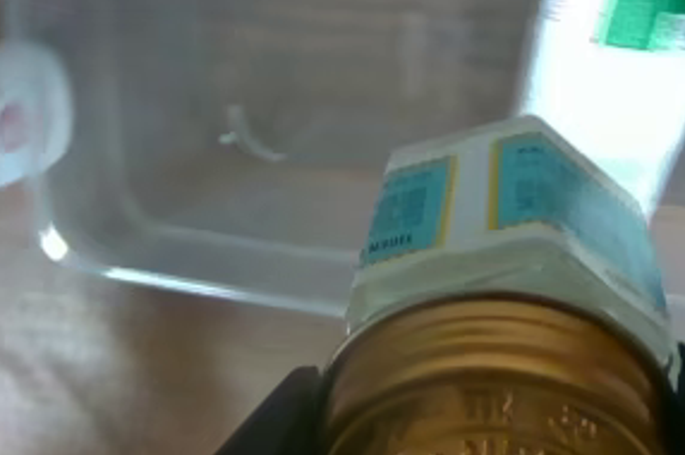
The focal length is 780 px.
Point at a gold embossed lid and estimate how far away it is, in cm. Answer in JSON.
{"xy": [494, 408], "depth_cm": 7.5}
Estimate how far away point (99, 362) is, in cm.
40.4
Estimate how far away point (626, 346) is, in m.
0.08
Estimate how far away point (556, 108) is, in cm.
24.5
